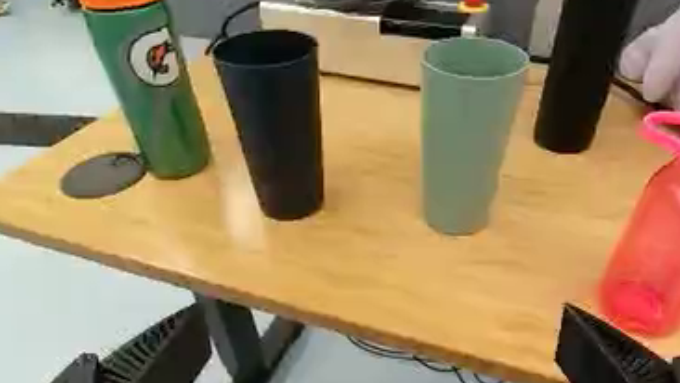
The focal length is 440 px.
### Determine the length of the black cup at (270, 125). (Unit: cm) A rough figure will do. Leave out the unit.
17

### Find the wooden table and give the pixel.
(387, 261)

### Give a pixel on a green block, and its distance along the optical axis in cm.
not in view

